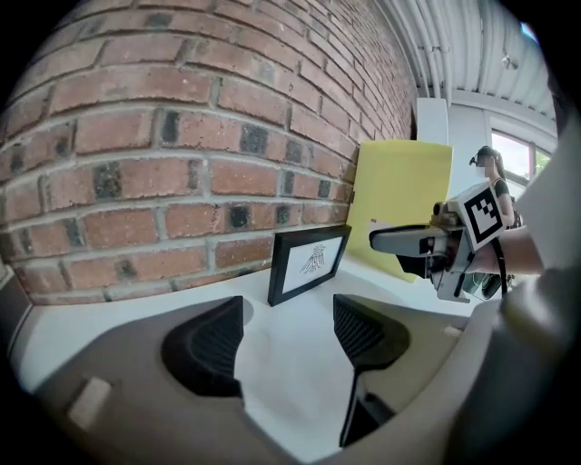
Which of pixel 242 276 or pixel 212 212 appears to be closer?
pixel 212 212

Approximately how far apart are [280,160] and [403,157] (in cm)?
28.8

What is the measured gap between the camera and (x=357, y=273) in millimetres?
296

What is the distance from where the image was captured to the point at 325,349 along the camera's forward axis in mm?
131

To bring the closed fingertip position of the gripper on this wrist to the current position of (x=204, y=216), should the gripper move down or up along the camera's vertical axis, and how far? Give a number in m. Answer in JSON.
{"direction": "up", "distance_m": 0.075}

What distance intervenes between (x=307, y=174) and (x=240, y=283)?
0.240 meters

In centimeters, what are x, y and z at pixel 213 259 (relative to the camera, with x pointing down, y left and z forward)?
(4.3, 12.1, 20.0)

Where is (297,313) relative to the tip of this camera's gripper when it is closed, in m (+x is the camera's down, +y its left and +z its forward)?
(0.064, -0.003, 0.071)

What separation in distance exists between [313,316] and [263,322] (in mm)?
71

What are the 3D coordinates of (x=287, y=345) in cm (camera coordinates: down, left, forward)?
(13.2, 0.3, 13.3)

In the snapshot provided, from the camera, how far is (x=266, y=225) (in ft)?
0.793

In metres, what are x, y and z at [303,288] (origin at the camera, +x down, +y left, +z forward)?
(0.093, -0.023, 0.218)

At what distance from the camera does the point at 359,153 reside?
335mm

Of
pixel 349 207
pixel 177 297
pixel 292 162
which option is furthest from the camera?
pixel 349 207

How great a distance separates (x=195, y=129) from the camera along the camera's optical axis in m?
0.125

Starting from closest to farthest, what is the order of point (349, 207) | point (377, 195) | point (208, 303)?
point (208, 303)
point (377, 195)
point (349, 207)

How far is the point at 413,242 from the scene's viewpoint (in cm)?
14.0

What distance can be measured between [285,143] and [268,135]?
35 mm

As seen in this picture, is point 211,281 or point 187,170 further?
point 211,281

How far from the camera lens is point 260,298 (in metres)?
0.199

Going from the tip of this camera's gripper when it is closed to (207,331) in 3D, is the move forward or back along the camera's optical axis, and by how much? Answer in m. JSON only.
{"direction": "back", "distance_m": 0.058}

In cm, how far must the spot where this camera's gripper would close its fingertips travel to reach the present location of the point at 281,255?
5.7

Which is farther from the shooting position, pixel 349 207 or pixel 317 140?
pixel 349 207

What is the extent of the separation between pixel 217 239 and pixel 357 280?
28.3 cm

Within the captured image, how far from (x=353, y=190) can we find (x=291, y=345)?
396 millimetres

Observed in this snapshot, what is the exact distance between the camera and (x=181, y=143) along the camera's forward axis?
0.121m

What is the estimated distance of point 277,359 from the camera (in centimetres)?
11.6
